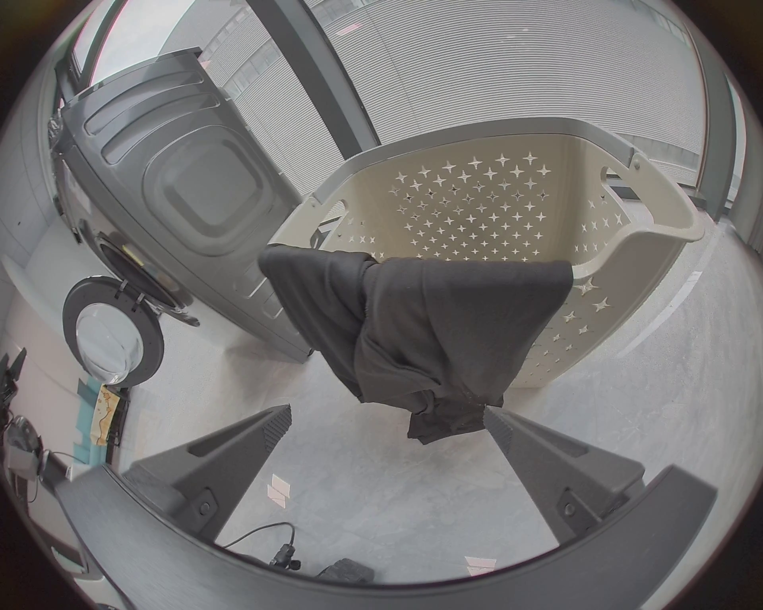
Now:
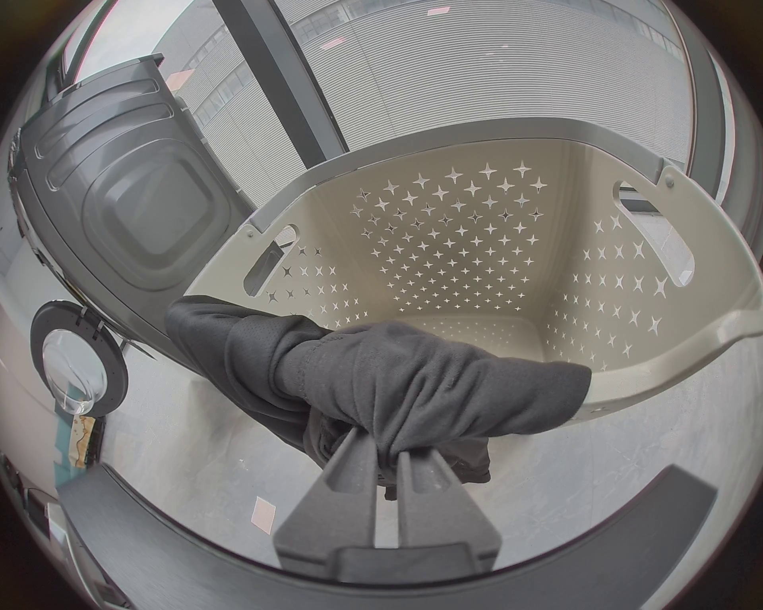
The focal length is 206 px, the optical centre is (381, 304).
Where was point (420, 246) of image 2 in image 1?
[446, 220]
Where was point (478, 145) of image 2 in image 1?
[494, 139]
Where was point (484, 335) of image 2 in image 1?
hidden
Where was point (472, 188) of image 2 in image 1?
[490, 173]
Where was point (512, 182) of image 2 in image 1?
[522, 169]
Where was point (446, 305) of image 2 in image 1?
hidden
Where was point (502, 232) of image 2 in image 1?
[515, 210]
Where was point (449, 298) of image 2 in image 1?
hidden
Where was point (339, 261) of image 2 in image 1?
[377, 233]
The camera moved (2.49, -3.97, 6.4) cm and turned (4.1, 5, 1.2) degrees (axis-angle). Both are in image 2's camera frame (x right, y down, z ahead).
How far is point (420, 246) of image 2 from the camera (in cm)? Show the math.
Match in image 1: (446, 220)
Lens distortion: small
Without the rotation = (446, 220) rotated by (-4.1, -5, -1.2) degrees = (424, 237)
Parallax in y = 237 − 246 = -9 px, too small to triangulate
Depth by eye ≈ 31.3 cm
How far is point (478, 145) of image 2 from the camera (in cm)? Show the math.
Match in image 1: (494, 139)
Lens distortion: too large to triangulate
Depth by eye ≈ 17.8 cm
